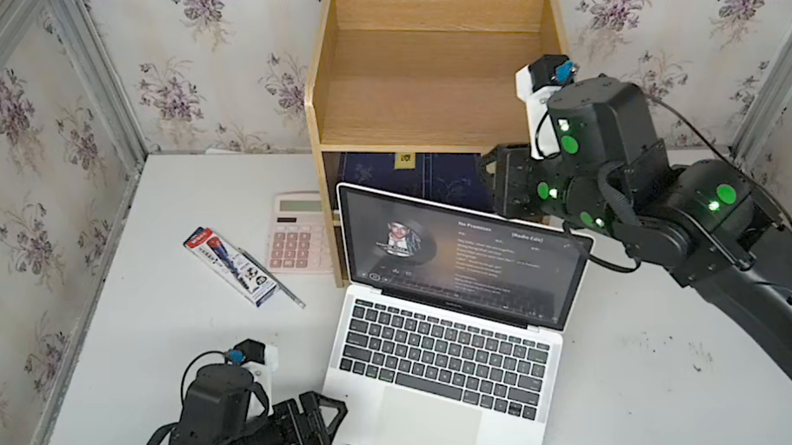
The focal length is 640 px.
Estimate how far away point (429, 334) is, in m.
0.871
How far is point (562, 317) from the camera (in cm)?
81.7
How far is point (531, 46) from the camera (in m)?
0.932
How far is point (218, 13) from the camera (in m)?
1.056
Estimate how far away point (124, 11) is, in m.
1.049
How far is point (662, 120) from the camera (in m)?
1.232
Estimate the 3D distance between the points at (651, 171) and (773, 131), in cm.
88.2
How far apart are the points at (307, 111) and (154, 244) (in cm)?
51.2
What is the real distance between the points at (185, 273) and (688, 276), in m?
0.846
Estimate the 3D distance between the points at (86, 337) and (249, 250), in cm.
27.8
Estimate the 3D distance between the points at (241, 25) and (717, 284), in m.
0.888
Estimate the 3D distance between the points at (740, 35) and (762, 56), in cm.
7.2
